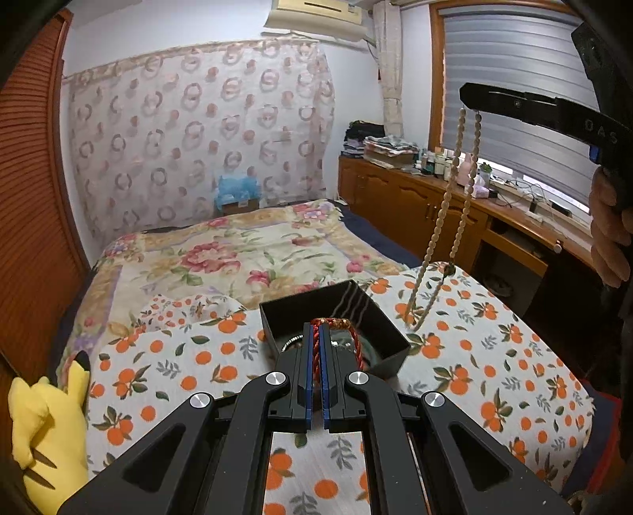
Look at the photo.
Taking depth into account, the spot at <120, 297> and the spot at <287, 283> are 65.9 centimetres apart.
The spot at <391, 91> appears at a camera distance of 164.8 centimetres.
The direct distance between the spot at <391, 91> and the spot at <265, 146> works out to 122.9 centimetres.
The camera is separated from the spot at <158, 396> by 21.3 centimetres.
The distance separating the spot at <414, 320> and the spot at <158, 396> is roughly 36.6 centimetres.
The spot at <212, 348> has a depth from the camera of 28.4 centimetres.
